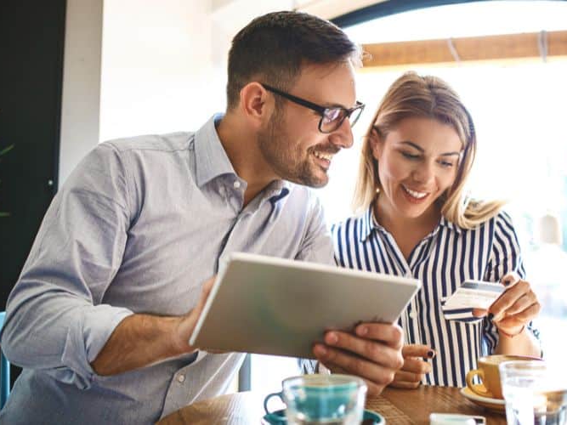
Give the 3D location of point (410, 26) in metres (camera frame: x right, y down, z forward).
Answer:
(0.69, -1.01, 3.38)

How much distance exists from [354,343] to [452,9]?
259 cm

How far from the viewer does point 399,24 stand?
11.1 ft

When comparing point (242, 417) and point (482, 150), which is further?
point (482, 150)

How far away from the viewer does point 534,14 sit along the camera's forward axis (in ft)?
10.2

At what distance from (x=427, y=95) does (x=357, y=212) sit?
458mm

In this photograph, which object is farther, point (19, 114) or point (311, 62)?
point (19, 114)

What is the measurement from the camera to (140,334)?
46.4 inches

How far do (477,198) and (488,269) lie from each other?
0.26 m

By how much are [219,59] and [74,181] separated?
7.12ft

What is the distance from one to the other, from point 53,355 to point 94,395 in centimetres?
24

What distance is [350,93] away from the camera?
1.72 meters

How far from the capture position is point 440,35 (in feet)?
10.6

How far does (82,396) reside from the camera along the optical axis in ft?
4.79

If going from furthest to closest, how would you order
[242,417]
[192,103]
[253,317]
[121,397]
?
1. [192,103]
2. [121,397]
3. [242,417]
4. [253,317]

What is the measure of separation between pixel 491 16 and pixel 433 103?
59.4 inches

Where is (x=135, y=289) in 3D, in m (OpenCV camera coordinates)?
(-0.36, 0.19, 1.54)

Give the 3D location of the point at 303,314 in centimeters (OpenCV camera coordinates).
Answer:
(3, 16, 100)

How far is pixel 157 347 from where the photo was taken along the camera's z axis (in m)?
1.17

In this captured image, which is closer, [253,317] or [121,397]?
[253,317]

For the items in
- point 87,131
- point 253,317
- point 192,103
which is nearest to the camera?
point 253,317

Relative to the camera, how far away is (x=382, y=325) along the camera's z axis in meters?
1.07

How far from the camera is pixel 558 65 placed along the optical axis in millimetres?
3087
